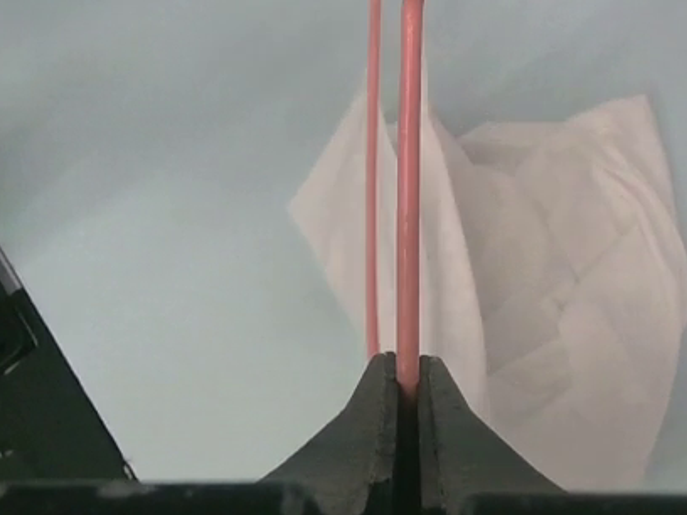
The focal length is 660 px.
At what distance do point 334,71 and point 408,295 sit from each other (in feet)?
1.136

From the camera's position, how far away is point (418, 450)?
0.093 meters

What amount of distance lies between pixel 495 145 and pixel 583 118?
5.6 centimetres

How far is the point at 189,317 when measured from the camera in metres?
0.422

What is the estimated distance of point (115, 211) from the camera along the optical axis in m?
0.457

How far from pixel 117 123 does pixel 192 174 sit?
2.86 inches

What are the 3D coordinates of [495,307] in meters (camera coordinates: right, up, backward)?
(0.089, -0.029, -0.376)

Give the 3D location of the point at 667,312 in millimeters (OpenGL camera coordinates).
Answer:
(181, -30, -350)

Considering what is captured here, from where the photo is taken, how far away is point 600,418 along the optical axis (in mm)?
344

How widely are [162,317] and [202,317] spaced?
0.027m

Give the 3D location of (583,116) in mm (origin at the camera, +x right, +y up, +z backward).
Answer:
(147, 86, -395)

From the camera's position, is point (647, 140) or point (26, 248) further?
point (26, 248)

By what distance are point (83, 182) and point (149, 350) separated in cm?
13.1

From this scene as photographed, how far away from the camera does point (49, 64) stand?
0.506 metres

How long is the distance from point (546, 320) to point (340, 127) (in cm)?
18.1

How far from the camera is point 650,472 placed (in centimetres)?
33.1

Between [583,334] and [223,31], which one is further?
[223,31]

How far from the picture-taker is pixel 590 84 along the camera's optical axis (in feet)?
1.318

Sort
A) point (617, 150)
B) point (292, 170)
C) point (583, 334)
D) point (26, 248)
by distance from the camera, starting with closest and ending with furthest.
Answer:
1. point (583, 334)
2. point (617, 150)
3. point (292, 170)
4. point (26, 248)

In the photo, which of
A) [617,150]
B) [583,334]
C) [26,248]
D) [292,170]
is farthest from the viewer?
[26,248]

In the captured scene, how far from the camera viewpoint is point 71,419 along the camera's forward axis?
0.418 metres

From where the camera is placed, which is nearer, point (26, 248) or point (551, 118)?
point (551, 118)

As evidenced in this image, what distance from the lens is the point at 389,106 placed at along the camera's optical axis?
42.7 centimetres
